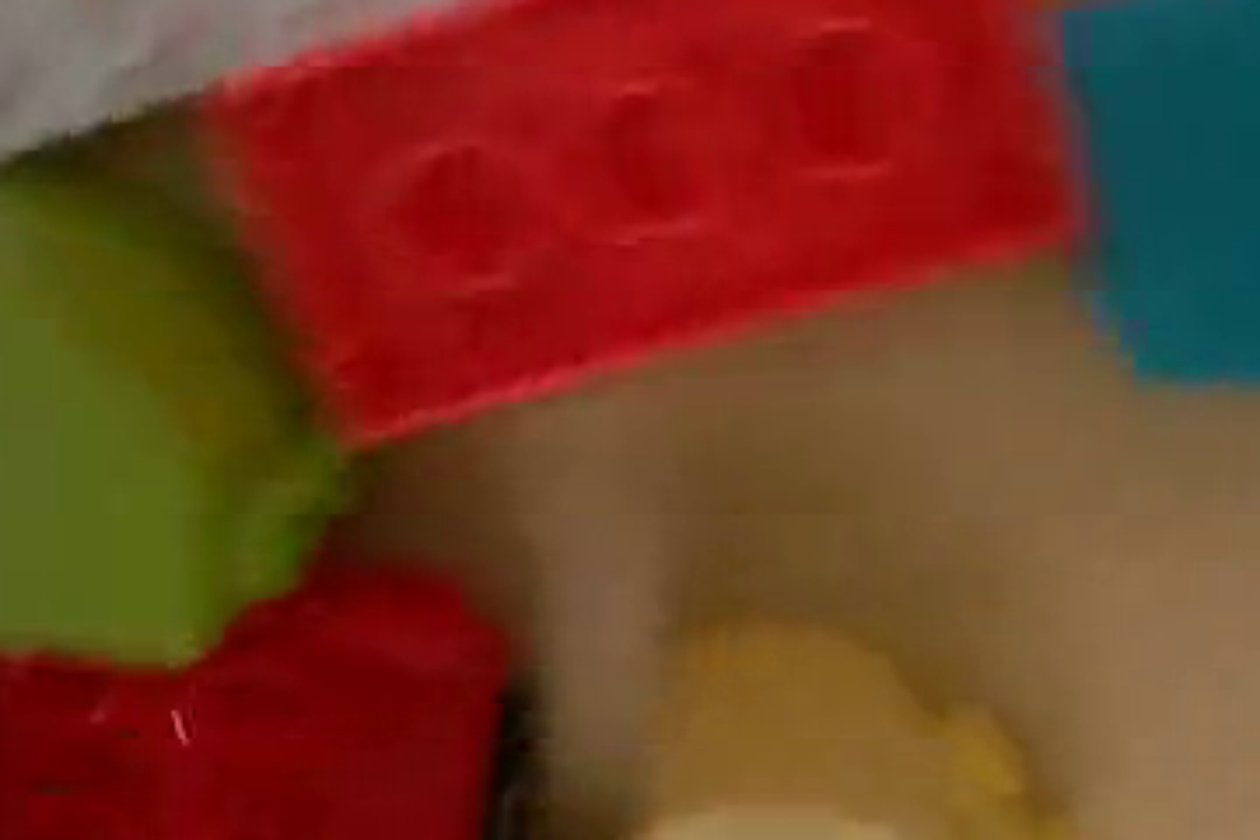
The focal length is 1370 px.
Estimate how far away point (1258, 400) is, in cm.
13.2
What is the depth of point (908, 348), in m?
0.132
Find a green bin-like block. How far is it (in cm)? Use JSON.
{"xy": [78, 453], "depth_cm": 10.4}
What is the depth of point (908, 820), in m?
0.115
